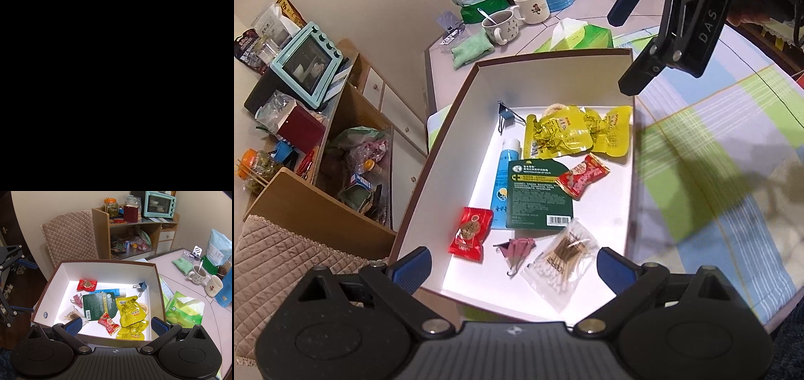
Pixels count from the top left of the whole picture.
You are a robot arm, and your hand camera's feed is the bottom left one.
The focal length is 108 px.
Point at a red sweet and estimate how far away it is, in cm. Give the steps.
Location: (108, 323)
Edge pixels: (101, 316), (116, 331)
Size in the image = sqrt((116 - 101)^2 + (331 - 316)^2) = 21 px
Real size: about 6.7 cm
Distance = focal length * real size / size in the image = 108 * 6.7 / 21 = 34.5 cm
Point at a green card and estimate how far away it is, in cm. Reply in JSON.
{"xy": [98, 306], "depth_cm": 35.0}
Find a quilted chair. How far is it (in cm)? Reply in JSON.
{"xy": [69, 236], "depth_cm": 74.6}
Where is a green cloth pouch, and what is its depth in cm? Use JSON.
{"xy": [182, 264], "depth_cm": 49.0}
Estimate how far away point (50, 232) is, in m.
0.628
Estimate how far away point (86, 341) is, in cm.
27.1
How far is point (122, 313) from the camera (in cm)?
35.4
